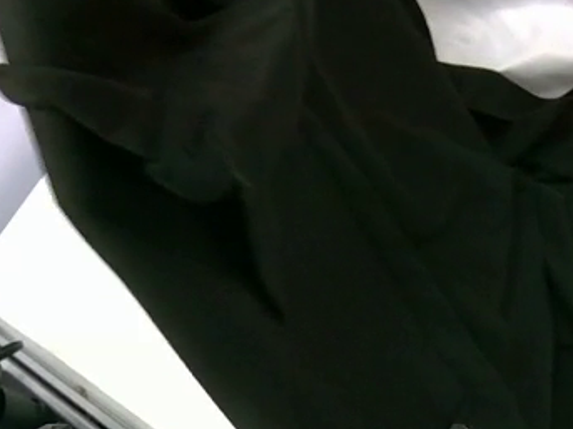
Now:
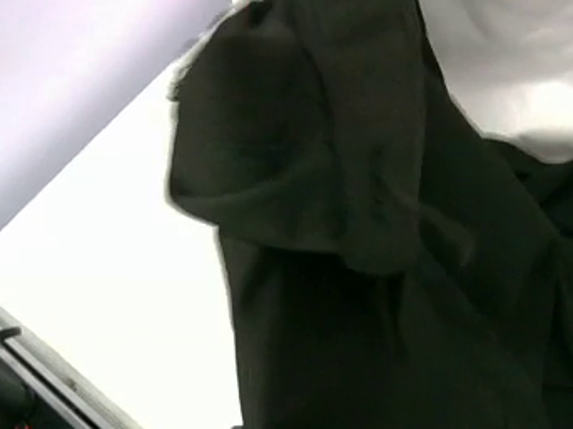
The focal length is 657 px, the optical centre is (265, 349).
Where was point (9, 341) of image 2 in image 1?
[16, 355]
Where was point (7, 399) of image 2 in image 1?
[18, 417]
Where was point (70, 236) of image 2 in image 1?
[61, 238]
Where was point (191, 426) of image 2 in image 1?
[201, 423]
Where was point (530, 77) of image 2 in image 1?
[508, 8]
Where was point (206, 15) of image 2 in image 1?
out of view
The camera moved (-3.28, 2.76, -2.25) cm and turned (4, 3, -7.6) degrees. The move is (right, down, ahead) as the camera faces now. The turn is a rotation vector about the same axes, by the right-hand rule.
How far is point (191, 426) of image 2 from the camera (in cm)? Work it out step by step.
Match in image 1: (201, 423)
Lens distortion: small
Corrected for the turn = (201, 423) rotated by (-4, -3, 7.6) degrees = (153, 459)
Disparity in x = 153 - 191 = -38 px
Pixels from centre = 153 - 265 = -112 px
Depth = (focal length * move right - pixels from centre * move ahead) / disparity = (657 * (-3.28) - (-112) * (-2.25)) / (-38) = (-2154.96 - 252) / (-38) = -2406.96 / (-38) = 63.3 cm
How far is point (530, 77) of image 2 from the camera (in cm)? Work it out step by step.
Match in image 1: (508, 8)
Lens distortion: small
Corrected for the turn = (508, 8) rotated by (-4, -3, 7.6) degrees = (500, 101)
Disparity in x = 500 - 530 = -30 px
Pixels from centre = 500 - 265 = 235 px
Depth = (focal length * move right - pixels from centre * move ahead) / disparity = (657 * (-3.28) - 235 * (-2.25)) / (-30) = (-2154.96 - (-528.75)) / (-30) = -1626.21 / (-30) = 54.2 cm
